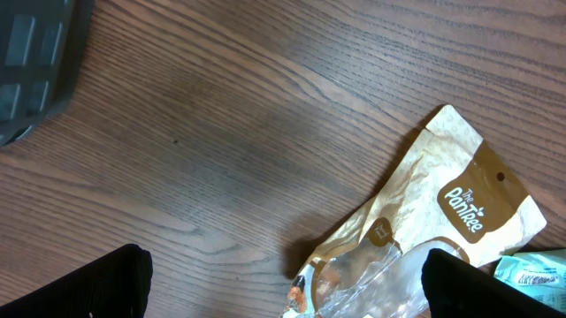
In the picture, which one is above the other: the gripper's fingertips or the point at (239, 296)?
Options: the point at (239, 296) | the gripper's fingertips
the gripper's fingertips
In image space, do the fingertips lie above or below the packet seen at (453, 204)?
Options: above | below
below
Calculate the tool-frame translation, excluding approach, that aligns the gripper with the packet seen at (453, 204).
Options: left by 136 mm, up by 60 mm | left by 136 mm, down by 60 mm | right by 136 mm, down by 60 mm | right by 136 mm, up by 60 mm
right by 136 mm, down by 60 mm
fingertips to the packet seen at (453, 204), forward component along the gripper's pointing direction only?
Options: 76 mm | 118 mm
118 mm
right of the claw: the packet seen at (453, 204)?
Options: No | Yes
Yes
